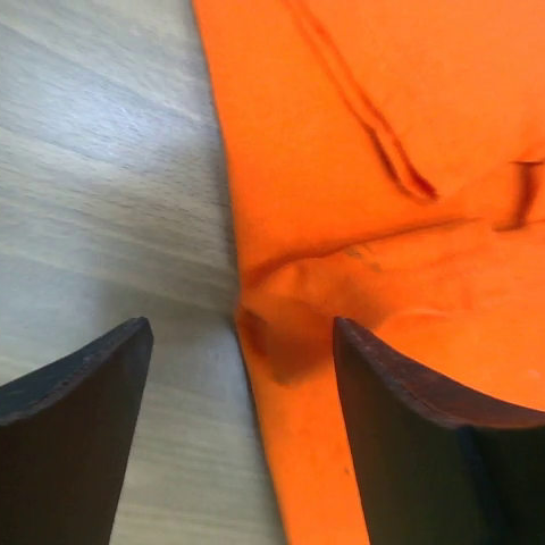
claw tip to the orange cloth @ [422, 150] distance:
0.094m
